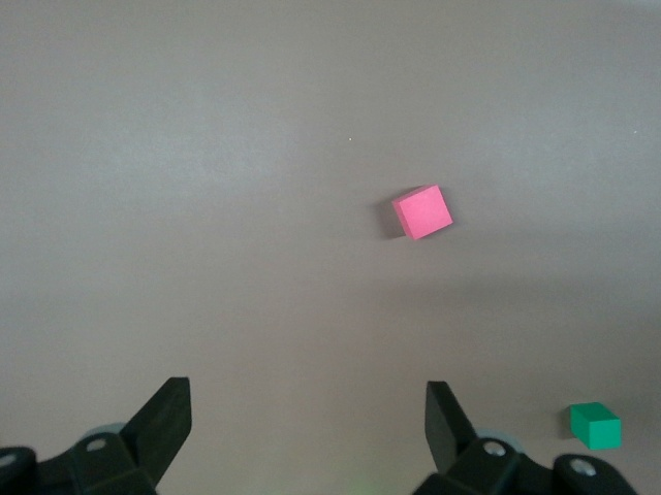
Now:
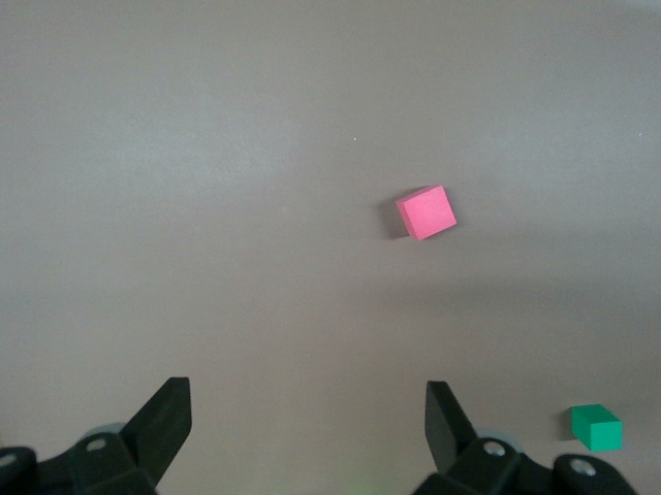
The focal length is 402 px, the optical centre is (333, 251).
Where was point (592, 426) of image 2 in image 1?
[591, 424]
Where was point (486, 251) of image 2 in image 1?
[483, 250]
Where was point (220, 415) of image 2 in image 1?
[219, 416]
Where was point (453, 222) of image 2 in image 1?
[449, 221]
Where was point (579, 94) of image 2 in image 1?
[574, 92]
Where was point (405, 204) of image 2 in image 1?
[401, 204]
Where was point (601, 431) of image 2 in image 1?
[600, 429]
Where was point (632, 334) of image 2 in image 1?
[630, 332]
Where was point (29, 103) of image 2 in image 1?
[25, 107]
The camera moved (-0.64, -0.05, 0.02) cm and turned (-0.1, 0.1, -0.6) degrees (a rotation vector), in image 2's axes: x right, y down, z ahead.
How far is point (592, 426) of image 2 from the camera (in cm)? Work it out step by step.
Match in image 1: (591, 424)
Lens distortion: small
Without the rotation = (591, 424) rotated by (0.1, -0.1, 0.6) degrees = (588, 426)
Shift in x = 588 − 592 = -4 px, too small to triangulate
Depth by eye ≈ 62.7 cm
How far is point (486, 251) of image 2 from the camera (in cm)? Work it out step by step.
Match in image 1: (483, 250)
Lens distortion: small
Without the rotation = (483, 250) rotated by (0.1, -0.1, 0.6) degrees = (482, 251)
Shift in x = 482 − 486 = -4 px, too small to triangulate
Depth by eye ≈ 63.0 cm
